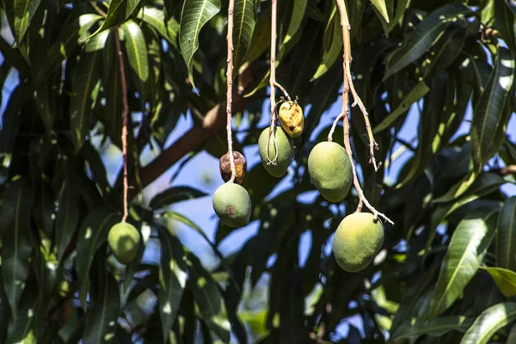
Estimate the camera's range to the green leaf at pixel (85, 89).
About 188.4 centimetres
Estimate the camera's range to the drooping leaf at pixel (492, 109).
About 177.9 centimetres
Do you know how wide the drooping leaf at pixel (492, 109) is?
About 4.9 centimetres
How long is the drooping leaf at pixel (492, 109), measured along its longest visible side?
About 17.8 centimetres
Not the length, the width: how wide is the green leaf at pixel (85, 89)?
About 3.7 centimetres
